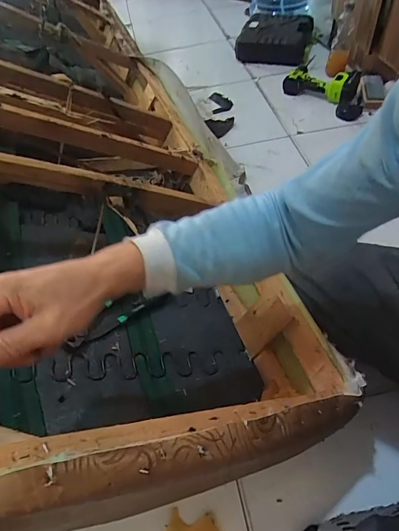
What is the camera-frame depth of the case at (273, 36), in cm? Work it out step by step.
Edges: (236, 39), (312, 38)
Physical span parallel to the image plane: about 32.0 cm
Span in the image = sqrt((312 - 236)^2 + (39 - 38)^2) = 76 px
Focal length: about 370 px
Depth = focal length * physical span / span in the image = 370 * 32.0 / 76 = 155.8 cm
